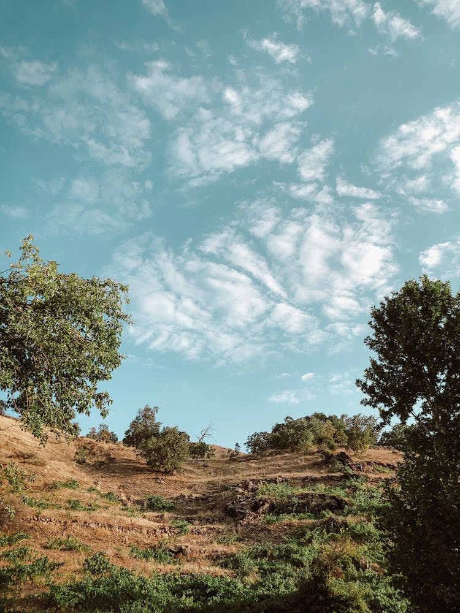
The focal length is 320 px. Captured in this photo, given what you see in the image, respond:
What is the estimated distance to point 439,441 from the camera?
13367mm

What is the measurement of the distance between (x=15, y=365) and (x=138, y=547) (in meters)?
13.9

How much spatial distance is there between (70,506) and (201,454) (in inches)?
1807

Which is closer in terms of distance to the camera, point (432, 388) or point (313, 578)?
point (313, 578)

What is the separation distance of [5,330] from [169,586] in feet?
42.2

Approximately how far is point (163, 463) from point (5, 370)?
35.5 meters

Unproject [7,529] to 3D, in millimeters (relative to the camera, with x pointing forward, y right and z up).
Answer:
(16703, -11575, -11575)

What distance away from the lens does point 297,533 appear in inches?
862

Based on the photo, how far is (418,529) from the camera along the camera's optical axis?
9672mm

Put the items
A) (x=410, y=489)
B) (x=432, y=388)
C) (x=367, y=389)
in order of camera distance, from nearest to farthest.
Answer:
1. (x=410, y=489)
2. (x=432, y=388)
3. (x=367, y=389)

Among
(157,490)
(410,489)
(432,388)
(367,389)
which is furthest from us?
(157,490)

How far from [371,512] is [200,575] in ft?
49.3

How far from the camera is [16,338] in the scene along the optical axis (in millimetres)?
12266

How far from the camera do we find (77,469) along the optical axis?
38.1 metres

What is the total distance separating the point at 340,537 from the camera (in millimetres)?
18969

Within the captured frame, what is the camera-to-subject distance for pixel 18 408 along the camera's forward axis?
13195 mm

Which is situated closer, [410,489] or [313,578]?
[410,489]

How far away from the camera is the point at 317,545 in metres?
19.0

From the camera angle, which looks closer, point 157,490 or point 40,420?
point 40,420

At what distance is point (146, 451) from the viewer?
43500 millimetres

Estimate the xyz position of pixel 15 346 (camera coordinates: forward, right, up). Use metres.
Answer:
(12.65, -8.45, -1.56)

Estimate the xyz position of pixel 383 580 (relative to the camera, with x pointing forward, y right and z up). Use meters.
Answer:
(14.71, 7.03, -12.55)

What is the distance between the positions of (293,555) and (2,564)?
13.9 metres
